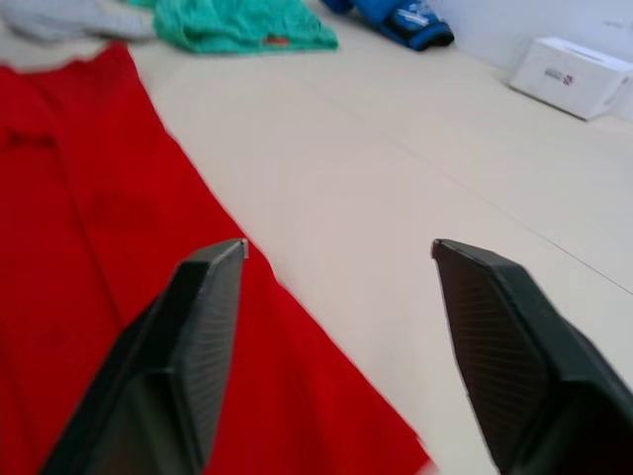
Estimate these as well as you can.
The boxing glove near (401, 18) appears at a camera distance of 0.66 meters.
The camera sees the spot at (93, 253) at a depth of 0.20 meters.
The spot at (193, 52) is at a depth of 0.47 meters.
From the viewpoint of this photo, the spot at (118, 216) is 0.22 meters away.
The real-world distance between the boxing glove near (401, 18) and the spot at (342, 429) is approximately 0.69 meters.
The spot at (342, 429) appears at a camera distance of 0.15 meters.
